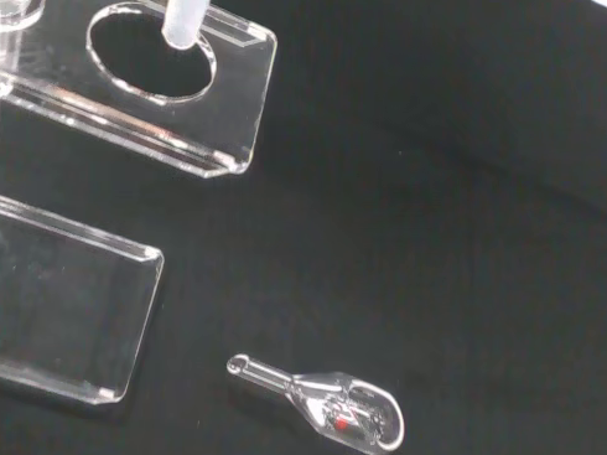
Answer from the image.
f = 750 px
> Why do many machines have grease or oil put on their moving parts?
It reduces friction, so the parts move smoothly and wear out more slowly.
> How far does the point at pixel <222, 98> lie from the point of view of this shot (millimetres)?
That's 271 millimetres.
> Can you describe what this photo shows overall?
Several clear, see-through items lie on a dark surface. There is a small glass vessel with a narrow neck near the bottom, and clear plastic pieces with raised edges on the left. A whitish, rounded tip pokes into view at the top.
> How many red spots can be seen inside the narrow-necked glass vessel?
There is one red spot.
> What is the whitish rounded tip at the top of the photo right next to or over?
A round hole in a clear plate
